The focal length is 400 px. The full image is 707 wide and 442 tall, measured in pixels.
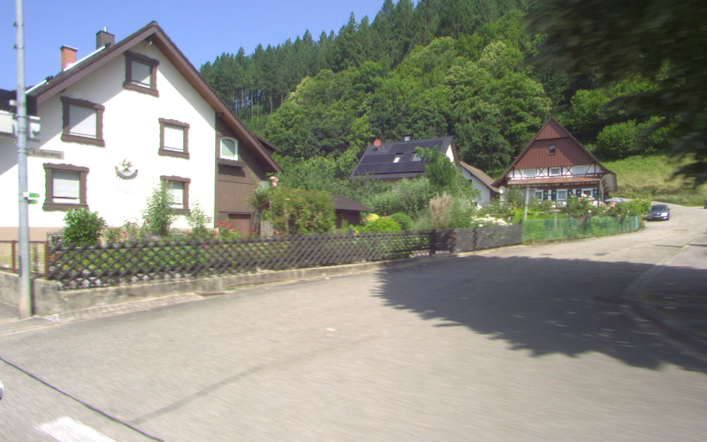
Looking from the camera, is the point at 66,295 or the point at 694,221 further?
the point at 694,221

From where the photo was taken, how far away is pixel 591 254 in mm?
13772

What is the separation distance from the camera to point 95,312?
6.98m

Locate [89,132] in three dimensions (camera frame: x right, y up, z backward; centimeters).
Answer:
(-1043, 334, -1596)

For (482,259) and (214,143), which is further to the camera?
(214,143)

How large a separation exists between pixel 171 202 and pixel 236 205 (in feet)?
10.9

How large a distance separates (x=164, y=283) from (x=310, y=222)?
5901mm

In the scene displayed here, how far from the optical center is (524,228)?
17273 millimetres

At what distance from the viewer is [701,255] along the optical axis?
12403mm

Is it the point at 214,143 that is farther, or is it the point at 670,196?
the point at 670,196

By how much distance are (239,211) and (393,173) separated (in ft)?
80.8

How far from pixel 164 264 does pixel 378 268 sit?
224 inches

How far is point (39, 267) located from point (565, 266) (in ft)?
40.5

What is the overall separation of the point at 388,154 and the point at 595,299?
4017 centimetres

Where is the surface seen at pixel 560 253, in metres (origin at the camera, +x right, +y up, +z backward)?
(7.41, -1.13, -14.29)

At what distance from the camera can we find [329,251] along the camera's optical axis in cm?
1054

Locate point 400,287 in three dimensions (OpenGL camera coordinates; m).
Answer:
(1.01, -1.38, -8.61)

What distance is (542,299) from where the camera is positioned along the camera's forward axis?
7.12 metres

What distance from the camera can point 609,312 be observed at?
6067mm

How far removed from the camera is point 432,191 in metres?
20.8

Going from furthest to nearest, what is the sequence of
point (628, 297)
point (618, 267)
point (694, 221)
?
point (694, 221) → point (618, 267) → point (628, 297)

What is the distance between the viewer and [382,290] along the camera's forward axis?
825cm

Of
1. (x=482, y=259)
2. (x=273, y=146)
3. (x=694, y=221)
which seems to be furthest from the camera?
(x=694, y=221)
